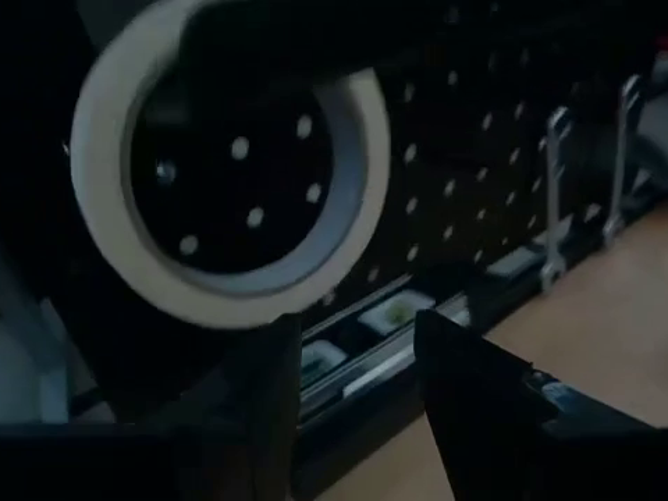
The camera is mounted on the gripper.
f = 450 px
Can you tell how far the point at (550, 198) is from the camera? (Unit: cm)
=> Depth: 33 centimetres.
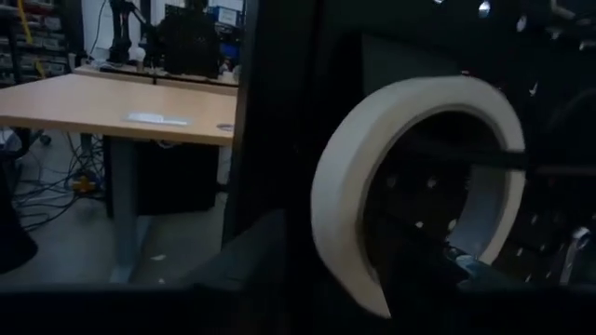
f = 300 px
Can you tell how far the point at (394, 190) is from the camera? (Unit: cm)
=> Depth: 17 centimetres.
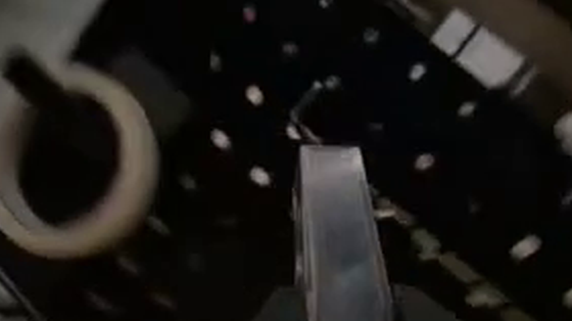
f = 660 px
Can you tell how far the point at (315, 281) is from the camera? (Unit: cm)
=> Depth: 10 centimetres.
